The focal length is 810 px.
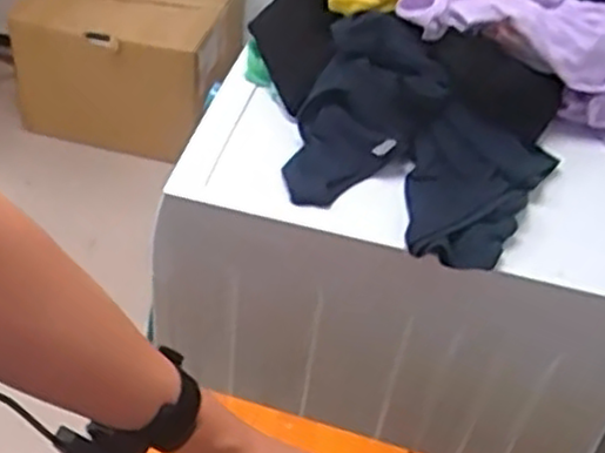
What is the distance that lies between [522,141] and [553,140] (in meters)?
0.06

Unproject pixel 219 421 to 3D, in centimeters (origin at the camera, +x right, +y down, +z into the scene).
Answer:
(-5.7, 13.5, 55.2)

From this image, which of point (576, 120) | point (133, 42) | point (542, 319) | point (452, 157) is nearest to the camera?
point (542, 319)

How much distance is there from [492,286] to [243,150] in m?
0.39

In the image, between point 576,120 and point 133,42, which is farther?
point 133,42

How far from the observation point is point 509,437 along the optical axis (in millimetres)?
838

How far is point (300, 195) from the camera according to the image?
90.6cm

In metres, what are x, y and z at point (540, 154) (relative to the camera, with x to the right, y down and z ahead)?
(0.244, -0.072, 0.925)

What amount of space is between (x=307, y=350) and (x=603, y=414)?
0.964 ft

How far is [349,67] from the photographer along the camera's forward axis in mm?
910

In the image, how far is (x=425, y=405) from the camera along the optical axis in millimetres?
871

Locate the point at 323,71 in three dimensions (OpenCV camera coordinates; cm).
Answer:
(1.9, -16.9, 93.6)

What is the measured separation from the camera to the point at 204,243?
0.89m

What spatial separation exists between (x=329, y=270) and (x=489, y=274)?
0.497ft

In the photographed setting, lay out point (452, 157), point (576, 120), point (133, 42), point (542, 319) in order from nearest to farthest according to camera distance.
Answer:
point (542, 319) → point (452, 157) → point (576, 120) → point (133, 42)

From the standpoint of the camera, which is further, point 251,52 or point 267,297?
point 251,52

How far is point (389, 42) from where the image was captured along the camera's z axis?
93.2 cm

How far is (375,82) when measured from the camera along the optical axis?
35.69 inches

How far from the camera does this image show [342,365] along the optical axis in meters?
0.90

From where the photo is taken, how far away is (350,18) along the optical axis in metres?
0.93

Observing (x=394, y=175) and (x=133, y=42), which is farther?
(x=133, y=42)

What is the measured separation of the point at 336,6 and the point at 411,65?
0.356 feet

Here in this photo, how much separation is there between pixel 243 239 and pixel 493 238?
0.24 metres
